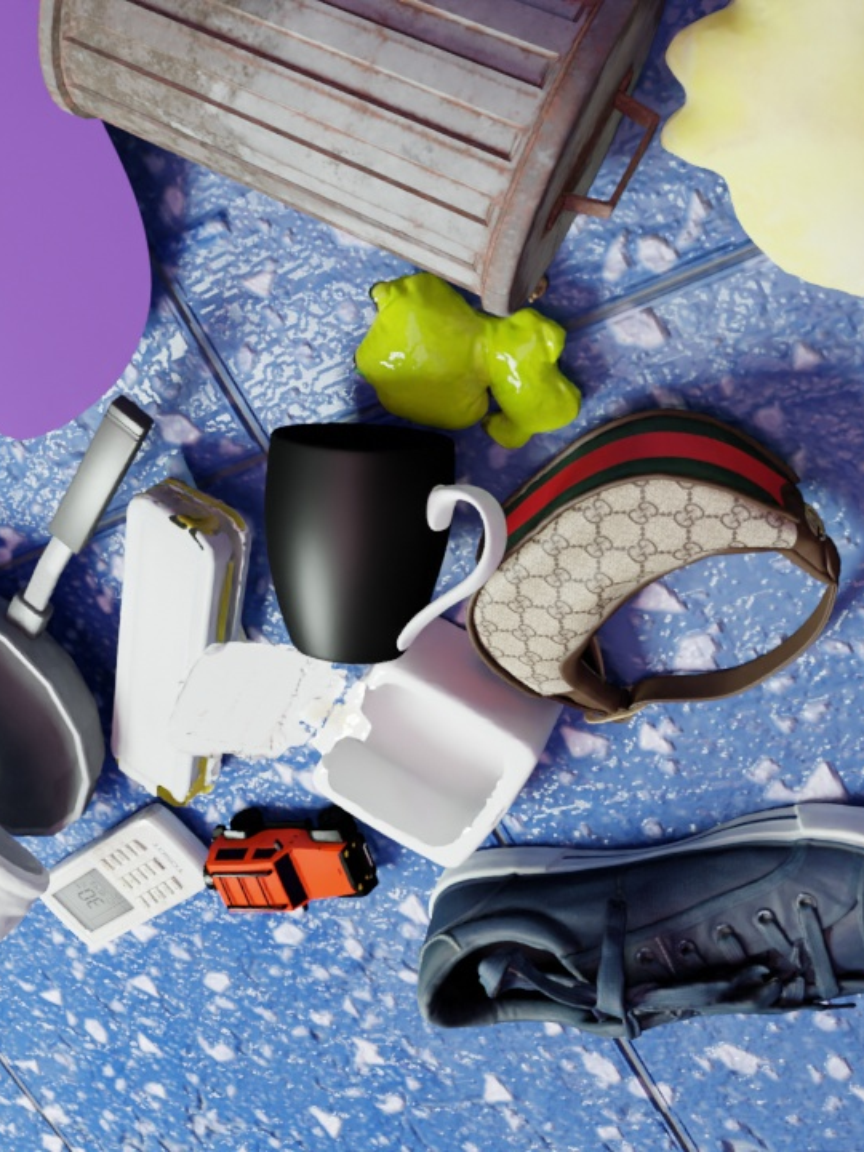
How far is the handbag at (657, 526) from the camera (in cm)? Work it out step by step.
Edge pixels: (475, 594), (837, 594)
Real size across the line of sight ≈ 16.1 cm
Apparent size = 837 - 475 = 362 px
Focal length ≈ 1470 px
Depth = focal length × real size / apparent size = 1470 × 16.1 / 362 = 65.4 cm
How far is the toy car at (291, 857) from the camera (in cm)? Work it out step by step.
Edge pixels: (203, 870), (376, 866)
Real size across the line of sight ≈ 9.9 cm
Apparent size = √((376 - 203)² + (870 - 866)²) = 173 px
Depth = focal length × real size / apparent size = 1470 × 9.9 / 173 = 84.1 cm
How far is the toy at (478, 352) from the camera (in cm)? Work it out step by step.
Edge pixels: (366, 333), (580, 407)
Real size across the line of sight ≈ 9.9 cm
Apparent size = √((580 - 366)² + (407 - 333)²) = 226 px
Depth = focal length × real size / apparent size = 1470 × 9.9 / 226 = 64.4 cm
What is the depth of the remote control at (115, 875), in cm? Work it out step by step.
Edge pixels: (62, 922), (195, 833)
Real size across the line of sight ≈ 10.1 cm
Apparent size = √((195 - 62)² + (922 - 833)²) = 160 px
Depth = focal length × real size / apparent size = 1470 × 10.1 / 160 = 92.8 cm
